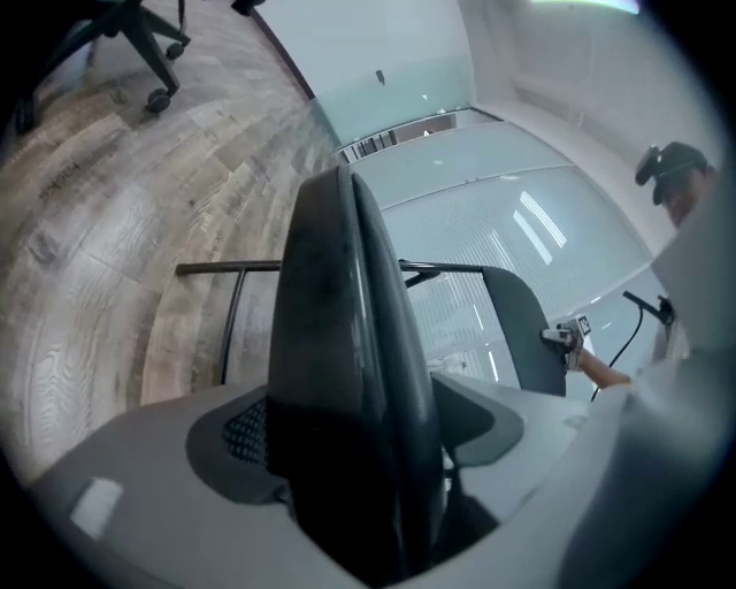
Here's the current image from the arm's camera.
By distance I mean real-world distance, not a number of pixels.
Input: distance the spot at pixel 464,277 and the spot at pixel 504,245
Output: ~0.313 m
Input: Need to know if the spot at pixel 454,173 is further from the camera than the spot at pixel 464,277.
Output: Yes
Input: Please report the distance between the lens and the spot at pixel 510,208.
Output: ~0.834 m
